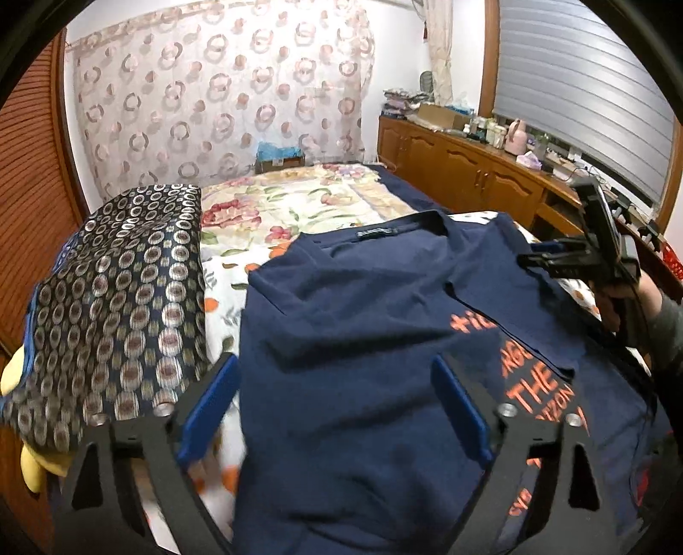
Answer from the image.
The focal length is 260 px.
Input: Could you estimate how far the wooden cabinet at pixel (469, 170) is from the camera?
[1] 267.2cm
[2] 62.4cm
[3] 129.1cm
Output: 3
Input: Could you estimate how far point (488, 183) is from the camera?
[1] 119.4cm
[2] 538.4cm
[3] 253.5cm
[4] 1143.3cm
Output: 1
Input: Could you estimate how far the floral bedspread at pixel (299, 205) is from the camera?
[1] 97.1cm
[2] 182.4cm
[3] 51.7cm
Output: 1
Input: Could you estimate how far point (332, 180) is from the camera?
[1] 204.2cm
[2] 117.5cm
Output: 2
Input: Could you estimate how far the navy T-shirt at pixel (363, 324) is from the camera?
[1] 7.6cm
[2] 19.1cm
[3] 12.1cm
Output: 2
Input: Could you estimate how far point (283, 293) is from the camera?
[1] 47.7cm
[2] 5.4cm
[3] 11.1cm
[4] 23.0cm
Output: 4
